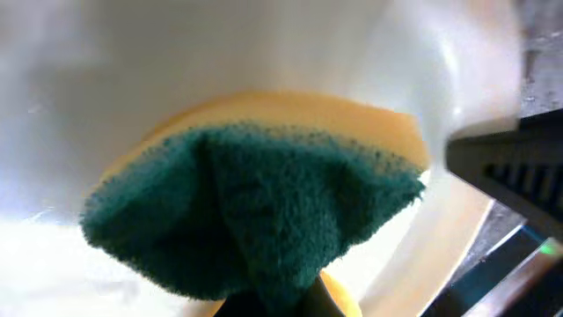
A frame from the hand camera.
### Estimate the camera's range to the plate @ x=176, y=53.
7 cm

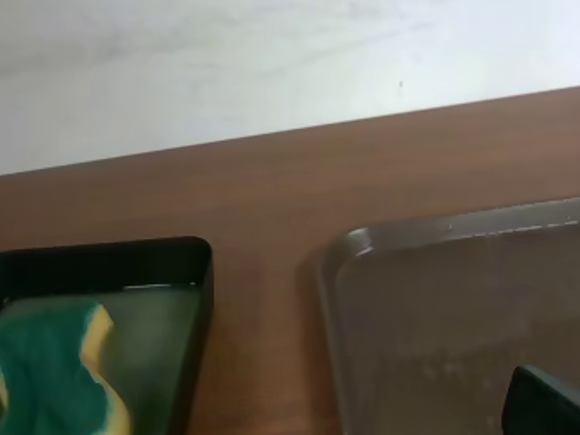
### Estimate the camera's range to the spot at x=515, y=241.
39 cm

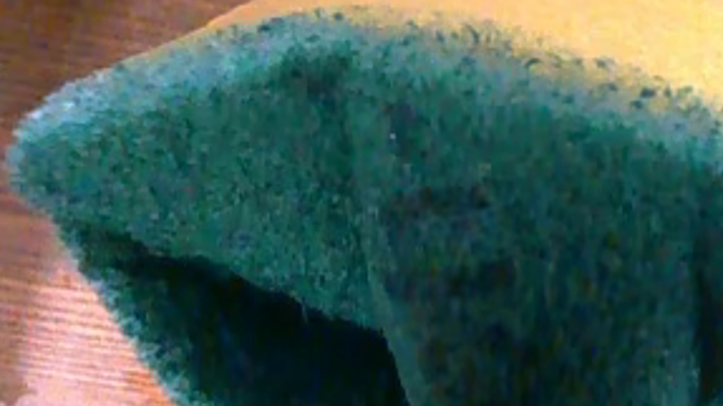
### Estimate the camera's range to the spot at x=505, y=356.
6 cm

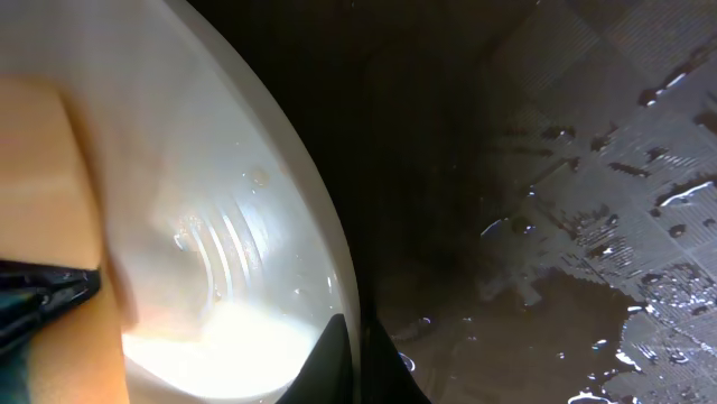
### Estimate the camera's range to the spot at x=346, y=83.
7 cm

